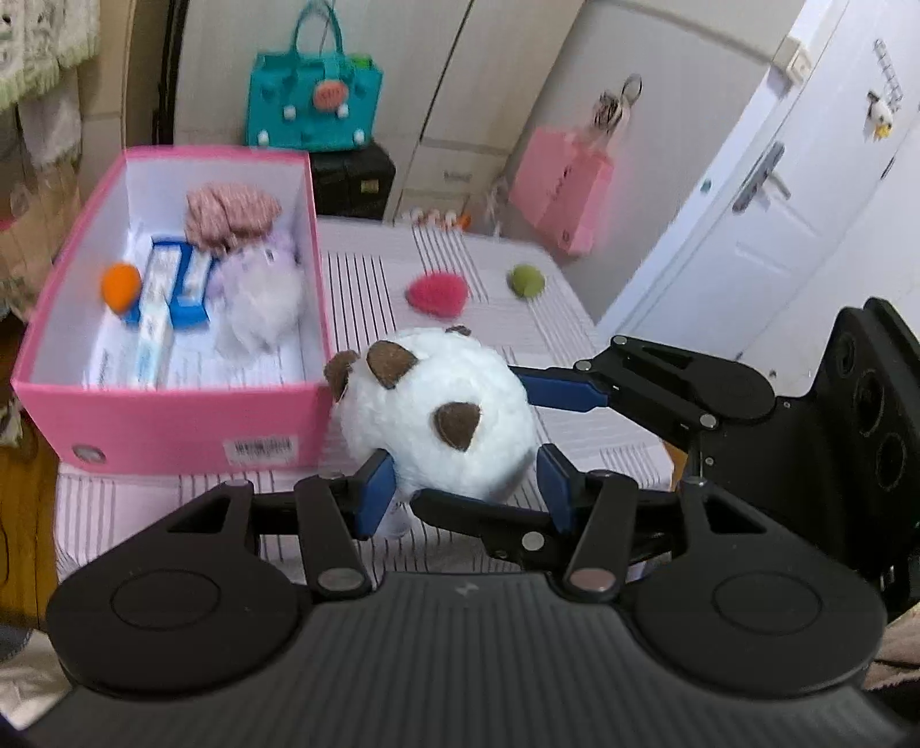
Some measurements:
Question: Ignore everything else; how wide is the green ball at (526,281)?
Answer: 0.05 meters

Question: Say the depth of the orange ball at (120,284).
Answer: 0.28 meters

Question: Quick check: width of the red fuzzy heart?
Answer: 0.06 meters

Question: Please report the distance between the lens and the pink bag at (560,195).
Answer: 1.07 meters

Question: To pick up the round white plush toy, how wide is it across?
Answer: 0.07 meters

Question: What's nearer the camera in this picture, the striped table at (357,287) or the open pink box?
Answer: the open pink box

